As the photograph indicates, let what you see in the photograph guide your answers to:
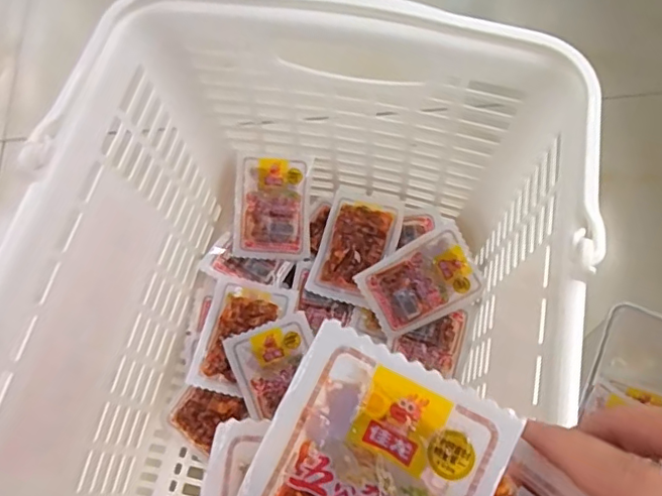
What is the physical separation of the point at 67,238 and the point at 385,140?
234mm

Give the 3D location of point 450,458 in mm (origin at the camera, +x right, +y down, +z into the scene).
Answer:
(35, 62, 169)

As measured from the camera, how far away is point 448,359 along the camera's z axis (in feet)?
1.531

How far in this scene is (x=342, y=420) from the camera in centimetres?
18.0

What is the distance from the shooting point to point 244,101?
0.438 meters

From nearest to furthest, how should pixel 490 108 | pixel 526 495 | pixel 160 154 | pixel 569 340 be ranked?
pixel 526 495 → pixel 569 340 → pixel 490 108 → pixel 160 154

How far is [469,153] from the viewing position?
17.01 inches

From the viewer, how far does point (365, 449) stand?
7.01 inches

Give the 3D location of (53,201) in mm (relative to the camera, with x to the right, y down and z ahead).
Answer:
(-159, -27, 341)

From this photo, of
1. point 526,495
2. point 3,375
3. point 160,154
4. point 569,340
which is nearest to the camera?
point 526,495

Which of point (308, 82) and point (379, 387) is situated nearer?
point (379, 387)

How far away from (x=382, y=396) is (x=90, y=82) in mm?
279

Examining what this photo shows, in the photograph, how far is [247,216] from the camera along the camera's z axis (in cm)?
49.8

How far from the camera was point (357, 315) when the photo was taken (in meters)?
0.478

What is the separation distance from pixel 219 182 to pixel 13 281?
0.733 ft

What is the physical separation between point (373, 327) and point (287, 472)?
30.3 cm

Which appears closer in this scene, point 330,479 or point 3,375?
point 330,479

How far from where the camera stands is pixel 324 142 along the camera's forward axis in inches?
18.33

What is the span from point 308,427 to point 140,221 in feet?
0.947

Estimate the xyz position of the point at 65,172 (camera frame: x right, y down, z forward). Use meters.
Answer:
(-0.155, -0.044, 0.346)

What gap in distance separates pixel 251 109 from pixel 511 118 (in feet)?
0.631

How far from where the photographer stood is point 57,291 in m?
0.352

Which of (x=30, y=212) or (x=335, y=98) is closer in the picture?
(x=30, y=212)
